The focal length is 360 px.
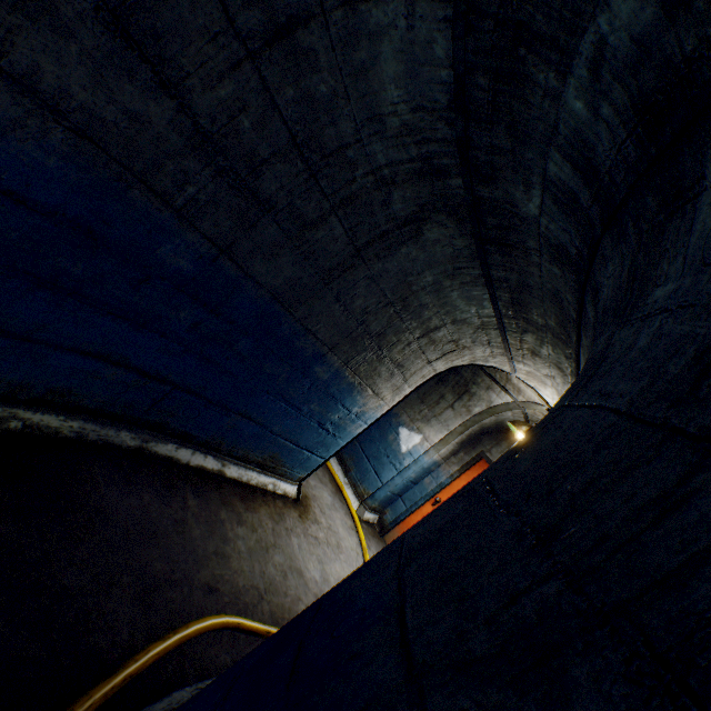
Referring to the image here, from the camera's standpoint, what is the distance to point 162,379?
8.14ft

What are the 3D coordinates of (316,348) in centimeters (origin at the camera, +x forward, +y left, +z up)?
(304, 34, 6)

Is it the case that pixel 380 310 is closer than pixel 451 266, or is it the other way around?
pixel 451 266

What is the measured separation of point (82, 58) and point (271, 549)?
11.4 feet

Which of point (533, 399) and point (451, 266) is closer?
point (451, 266)

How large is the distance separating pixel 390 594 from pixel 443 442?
4.96 metres

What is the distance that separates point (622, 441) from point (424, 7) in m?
1.64

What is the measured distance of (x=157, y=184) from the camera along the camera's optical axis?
5.21ft

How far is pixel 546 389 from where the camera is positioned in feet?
12.8

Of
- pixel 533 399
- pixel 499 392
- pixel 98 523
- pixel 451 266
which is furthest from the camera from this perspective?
pixel 499 392

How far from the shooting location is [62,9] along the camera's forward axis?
1.00 m

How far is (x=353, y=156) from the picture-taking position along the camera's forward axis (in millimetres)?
1998

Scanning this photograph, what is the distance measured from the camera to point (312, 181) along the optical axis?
204cm

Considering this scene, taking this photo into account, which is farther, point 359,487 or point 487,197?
point 359,487

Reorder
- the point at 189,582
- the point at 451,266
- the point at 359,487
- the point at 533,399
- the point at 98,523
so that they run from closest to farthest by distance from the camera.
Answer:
the point at 98,523 < the point at 189,582 < the point at 451,266 < the point at 533,399 < the point at 359,487

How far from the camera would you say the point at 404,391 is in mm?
4094

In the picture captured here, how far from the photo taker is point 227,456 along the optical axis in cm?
338

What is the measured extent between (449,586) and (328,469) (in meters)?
5.47

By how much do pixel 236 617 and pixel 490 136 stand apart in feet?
10.6

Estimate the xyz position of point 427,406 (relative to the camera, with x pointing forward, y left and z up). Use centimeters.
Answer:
(599, -121, -85)

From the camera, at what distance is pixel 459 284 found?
3.01 m

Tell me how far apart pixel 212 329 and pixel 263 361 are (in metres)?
0.55

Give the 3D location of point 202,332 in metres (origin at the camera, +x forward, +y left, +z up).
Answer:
(2.39, 1.03, 0.15)
